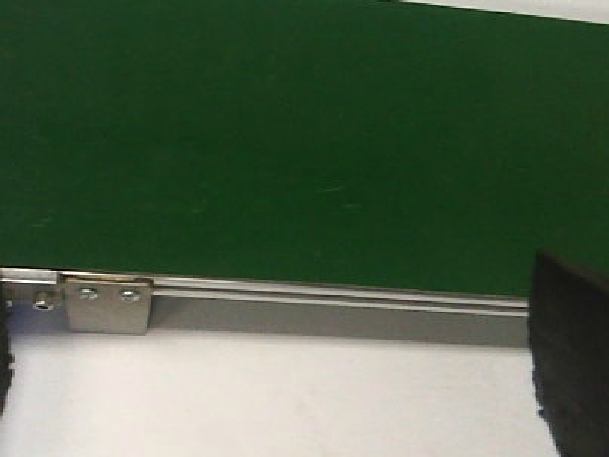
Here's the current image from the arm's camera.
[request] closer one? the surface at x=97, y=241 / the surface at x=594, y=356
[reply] That's the surface at x=594, y=356.
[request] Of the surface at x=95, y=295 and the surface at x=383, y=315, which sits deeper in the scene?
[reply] The surface at x=383, y=315 lies farther out.
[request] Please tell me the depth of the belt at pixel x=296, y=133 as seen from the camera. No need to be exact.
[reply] It's 319 millimetres away.
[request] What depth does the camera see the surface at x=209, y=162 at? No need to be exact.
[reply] That's 304 millimetres.
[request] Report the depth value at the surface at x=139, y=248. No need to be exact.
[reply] Approximately 282 millimetres.
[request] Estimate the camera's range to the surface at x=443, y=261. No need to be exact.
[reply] 311 millimetres from the camera.
